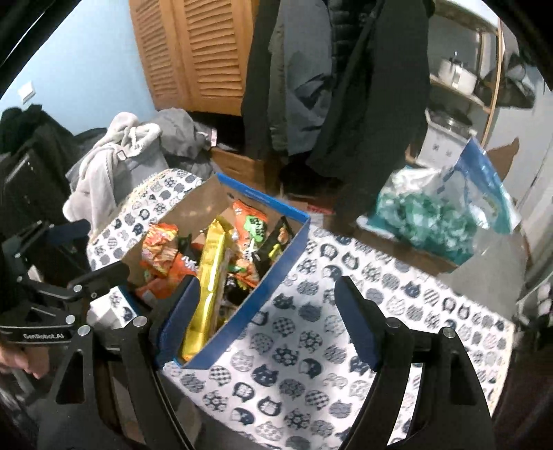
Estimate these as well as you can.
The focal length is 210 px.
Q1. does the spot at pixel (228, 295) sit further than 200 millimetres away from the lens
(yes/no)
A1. yes

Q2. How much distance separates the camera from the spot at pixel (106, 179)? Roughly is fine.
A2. Its depth is about 437 millimetres.

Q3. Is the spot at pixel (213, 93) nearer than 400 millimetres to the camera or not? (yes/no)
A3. no

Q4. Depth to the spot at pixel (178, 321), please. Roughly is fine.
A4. That's 84 millimetres.

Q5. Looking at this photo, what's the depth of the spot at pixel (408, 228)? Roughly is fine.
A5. The camera is 412 millimetres from the spot at pixel (408, 228).

